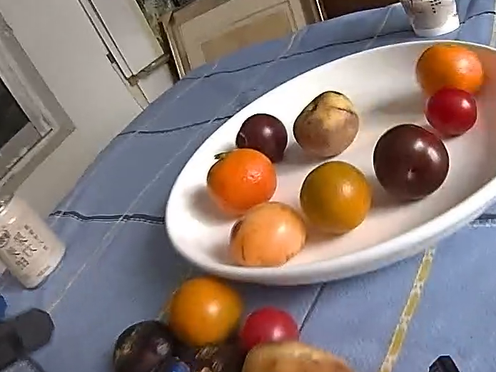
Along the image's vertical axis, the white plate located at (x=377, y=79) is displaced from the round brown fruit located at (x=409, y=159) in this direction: up.
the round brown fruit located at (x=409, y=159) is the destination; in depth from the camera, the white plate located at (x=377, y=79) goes closer
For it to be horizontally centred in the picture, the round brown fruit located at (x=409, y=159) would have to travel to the left.
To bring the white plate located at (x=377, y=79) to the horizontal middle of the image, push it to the left.
